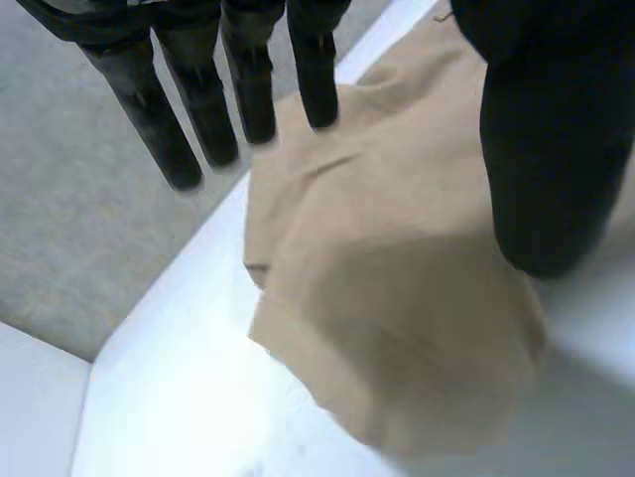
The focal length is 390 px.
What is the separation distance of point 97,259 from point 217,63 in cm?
42.5

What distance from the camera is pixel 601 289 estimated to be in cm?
18.3

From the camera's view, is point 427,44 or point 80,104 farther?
point 80,104

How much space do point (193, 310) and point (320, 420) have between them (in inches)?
13.52

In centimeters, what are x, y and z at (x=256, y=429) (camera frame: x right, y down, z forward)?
(-4.7, 14.3, 29.5)

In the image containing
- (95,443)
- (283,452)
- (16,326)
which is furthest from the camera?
(16,326)

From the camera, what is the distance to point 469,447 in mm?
180

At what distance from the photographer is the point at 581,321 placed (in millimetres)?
181

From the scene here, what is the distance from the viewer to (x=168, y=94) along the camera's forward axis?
692 mm

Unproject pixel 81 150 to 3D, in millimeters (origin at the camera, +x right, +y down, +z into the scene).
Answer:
(-404, -156, 661)

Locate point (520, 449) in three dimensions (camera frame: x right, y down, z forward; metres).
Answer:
(0.088, 0.090, 0.167)

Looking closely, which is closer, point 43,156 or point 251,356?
point 251,356

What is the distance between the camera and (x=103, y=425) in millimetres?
519

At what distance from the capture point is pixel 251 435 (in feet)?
0.96

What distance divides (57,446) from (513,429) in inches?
23.52

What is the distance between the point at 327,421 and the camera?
0.25 meters

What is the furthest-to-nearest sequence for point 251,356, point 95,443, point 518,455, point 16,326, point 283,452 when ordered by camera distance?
point 16,326
point 95,443
point 251,356
point 283,452
point 518,455

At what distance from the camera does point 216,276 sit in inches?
22.84

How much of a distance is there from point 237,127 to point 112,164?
0.774 ft

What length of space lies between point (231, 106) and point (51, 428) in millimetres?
597

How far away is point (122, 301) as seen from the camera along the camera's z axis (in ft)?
2.47

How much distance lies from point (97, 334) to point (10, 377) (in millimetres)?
176
